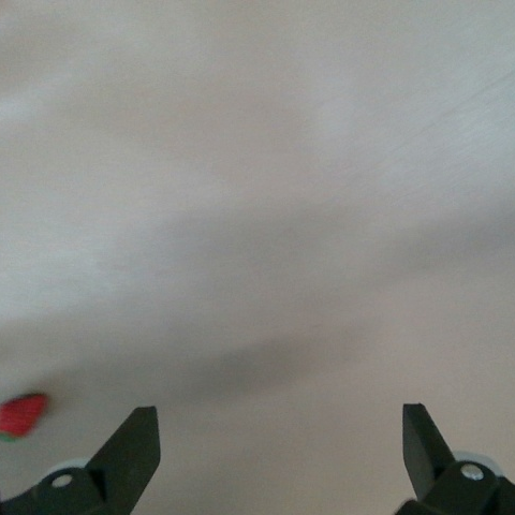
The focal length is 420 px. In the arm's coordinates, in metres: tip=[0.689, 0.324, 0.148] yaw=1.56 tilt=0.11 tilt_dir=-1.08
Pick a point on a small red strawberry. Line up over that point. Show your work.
Small red strawberry: at (16, 417)
Spot straight below the gripper: (311, 304)
Offset right in the picture ≈ -0.248 m
Offset up in the picture ≈ -0.101 m
Picture right, in the arm's axes = (cos(yaw), sin(yaw)) = (cos(1.56), sin(1.56)) = (0.011, 1.000)
Picture up, in the arm's axes = (-sin(yaw), cos(yaw)) = (-1.000, 0.011)
Move = offset right · picture right + offset up · picture up = -0.248 · (0.011, 1.000) + (-0.101) · (-1.000, 0.011) = (0.098, -0.249) m
Target = tip + move = (0.689, 0.324) + (0.098, -0.249) = (0.787, 0.075) m
Distance to move = √(0.098² + (-0.249)²) = 0.268 m
Lined up to begin with (within 0.02 m)? 0.268 ≥ 0.02, so no
